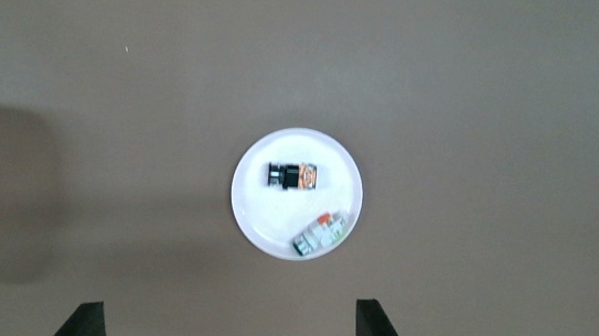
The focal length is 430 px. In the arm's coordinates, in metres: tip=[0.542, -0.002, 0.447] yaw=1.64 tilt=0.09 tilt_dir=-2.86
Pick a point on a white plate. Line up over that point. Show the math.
White plate: at (271, 215)
Going straight down, the gripper lands at: (253, 186)
Error right in the image ≈ 0.025 m
Error up in the image ≈ -0.043 m
Image right, in the arm's axes = (cos(yaw), sin(yaw)) = (cos(1.64), sin(1.64)) = (-0.069, 0.998)
Image up, in the arm's axes = (-sin(yaw), cos(yaw)) = (-0.998, -0.069)
Move = error right · image right + error up · image up = 0.025 · (-0.069, 0.998) + (-0.043) · (-0.998, -0.069) = (0.041, 0.028) m
New position = tip + move = (0.542, -0.002) + (0.041, 0.028) = (0.583, 0.026) m
Length of the move = √(0.041² + 0.028²) = 0.050 m
Lined up before moving (within 0.02 m)? 0.050 ≥ 0.02, so no
